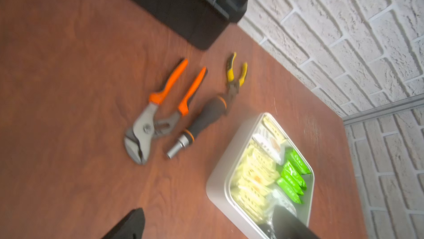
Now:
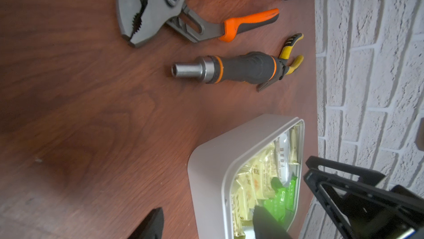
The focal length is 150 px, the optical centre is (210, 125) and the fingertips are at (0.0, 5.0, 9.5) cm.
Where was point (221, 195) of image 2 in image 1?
[229, 203]
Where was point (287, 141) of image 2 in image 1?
[263, 133]
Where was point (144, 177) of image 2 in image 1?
[186, 220]
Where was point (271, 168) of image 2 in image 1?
[264, 159]
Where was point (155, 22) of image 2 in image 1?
[146, 145]
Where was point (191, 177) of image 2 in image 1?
[214, 201]
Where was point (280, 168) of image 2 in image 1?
[271, 155]
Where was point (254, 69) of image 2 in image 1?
[210, 115]
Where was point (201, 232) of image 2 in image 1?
[242, 231]
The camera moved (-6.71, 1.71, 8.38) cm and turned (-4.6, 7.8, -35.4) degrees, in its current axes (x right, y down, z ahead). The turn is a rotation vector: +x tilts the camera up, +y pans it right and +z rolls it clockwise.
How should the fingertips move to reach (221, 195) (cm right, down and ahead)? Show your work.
Same point in image 1: (229, 203)
Lens distortion: small, but non-square pixels can throw off triangulation
Estimated depth ≈ 12.3 cm
Right of the camera ≈ 0.9 cm
Down from the camera ≈ 5.4 cm
Offset = (right, down, depth) − fingertips = (0.9, 5.4, 12.3) − (0.0, 5.0, 9.5) = (0.9, 0.4, 2.8) cm
Between the fingers? no
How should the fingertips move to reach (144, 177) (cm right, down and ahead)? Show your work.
Same point in image 1: (186, 220)
Lens distortion: small, but non-square pixels can throw off triangulation
Estimated depth ≈ 13.3 cm
Right of the camera ≈ -5.8 cm
Down from the camera ≈ 4.3 cm
Offset = (right, down, depth) − fingertips = (-5.8, 4.3, 13.3) − (0.0, 5.0, 9.5) = (-5.8, -0.7, 3.8) cm
Between the fingers? no
